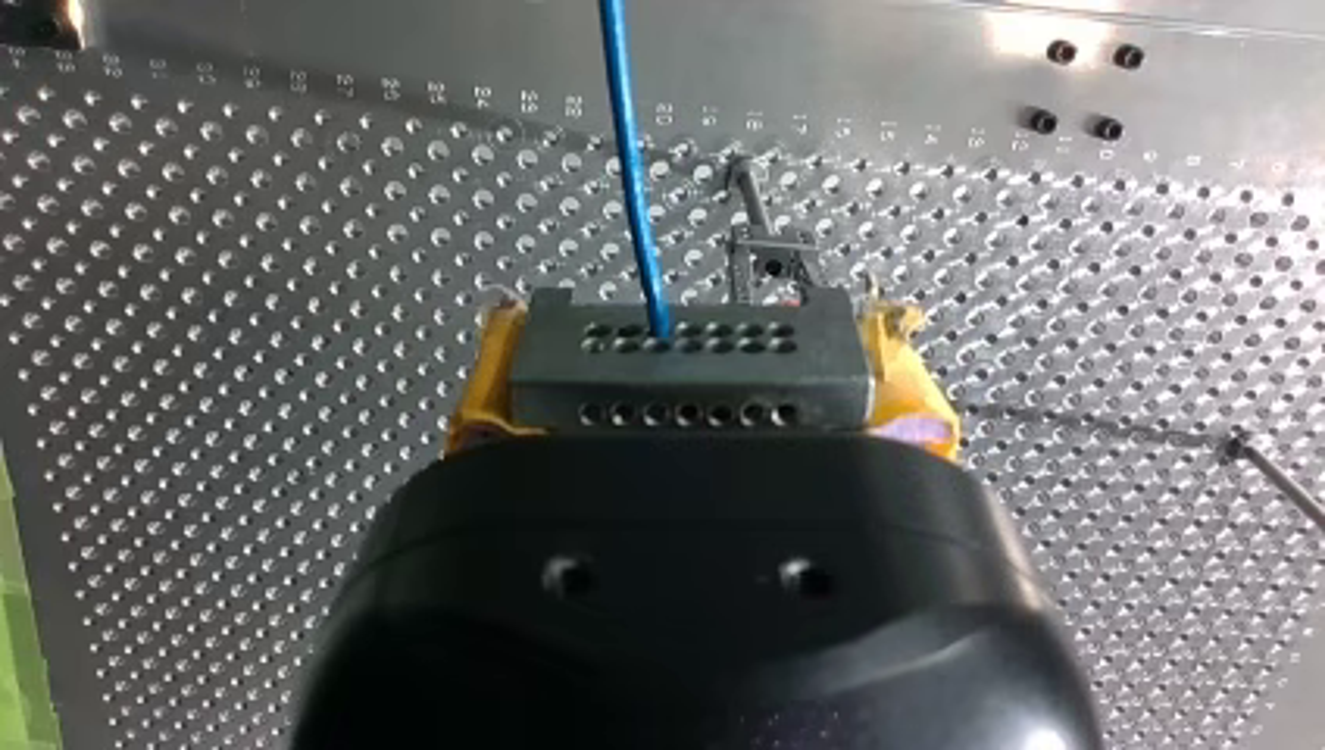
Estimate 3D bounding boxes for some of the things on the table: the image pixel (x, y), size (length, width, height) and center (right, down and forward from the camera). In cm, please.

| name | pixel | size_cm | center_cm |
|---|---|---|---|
| black metal rod | [742, 170] | [1.2, 1.1, 6.1] | [3.7, -7.9, 40.2] |

